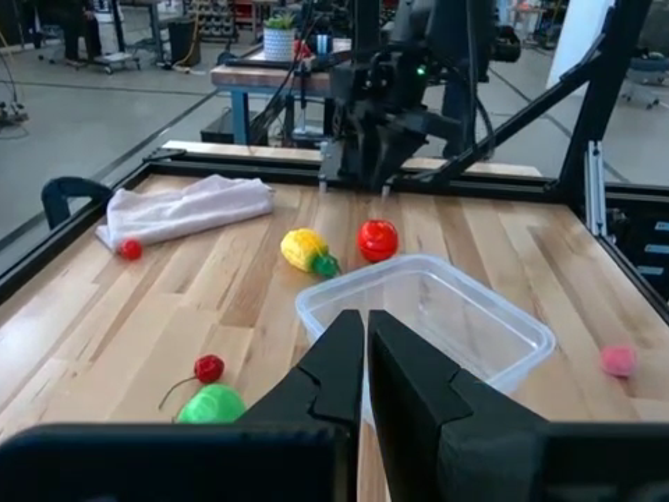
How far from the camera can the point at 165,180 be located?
30.87 inches

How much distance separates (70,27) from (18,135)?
7.762 ft

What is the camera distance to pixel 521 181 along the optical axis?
2.619 feet

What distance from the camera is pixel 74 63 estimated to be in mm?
5366

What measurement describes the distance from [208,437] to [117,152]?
370.9 centimetres

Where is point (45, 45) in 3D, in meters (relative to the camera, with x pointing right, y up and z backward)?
(-3.737, 2.655, -5.760)

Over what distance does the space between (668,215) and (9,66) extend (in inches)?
251.39

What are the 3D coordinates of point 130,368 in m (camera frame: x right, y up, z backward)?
(-0.189, -0.109, -0.413)

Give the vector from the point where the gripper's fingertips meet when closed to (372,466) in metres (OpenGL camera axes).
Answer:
(0.020, -0.144, -0.232)

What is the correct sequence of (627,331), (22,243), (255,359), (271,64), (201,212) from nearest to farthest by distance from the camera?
(255,359) < (627,331) < (201,212) < (271,64) < (22,243)

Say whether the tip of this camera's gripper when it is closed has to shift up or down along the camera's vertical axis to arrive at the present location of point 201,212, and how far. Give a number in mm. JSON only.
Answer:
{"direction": "up", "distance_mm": 76}

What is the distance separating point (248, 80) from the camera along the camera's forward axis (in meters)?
1.659

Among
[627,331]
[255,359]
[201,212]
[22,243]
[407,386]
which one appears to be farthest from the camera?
[22,243]

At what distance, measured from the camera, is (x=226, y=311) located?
0.491m

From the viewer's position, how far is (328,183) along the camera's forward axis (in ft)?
2.536

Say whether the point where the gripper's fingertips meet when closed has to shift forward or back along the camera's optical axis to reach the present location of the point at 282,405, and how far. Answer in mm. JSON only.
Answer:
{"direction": "back", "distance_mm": 47}

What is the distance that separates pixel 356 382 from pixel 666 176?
3.749 m

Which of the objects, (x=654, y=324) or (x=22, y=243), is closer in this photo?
(x=654, y=324)

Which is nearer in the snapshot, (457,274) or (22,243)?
(457,274)

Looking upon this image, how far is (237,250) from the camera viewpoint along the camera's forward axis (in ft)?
1.957

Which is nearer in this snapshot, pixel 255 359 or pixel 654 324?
pixel 255 359

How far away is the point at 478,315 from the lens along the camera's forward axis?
0.434 m

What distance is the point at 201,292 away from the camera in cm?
51.8

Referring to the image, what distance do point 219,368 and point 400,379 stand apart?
362 mm

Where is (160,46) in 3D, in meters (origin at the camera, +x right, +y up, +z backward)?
(-2.055, 2.416, -5.310)

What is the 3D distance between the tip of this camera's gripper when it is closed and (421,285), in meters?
0.391

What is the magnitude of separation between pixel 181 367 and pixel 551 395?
34.0 cm
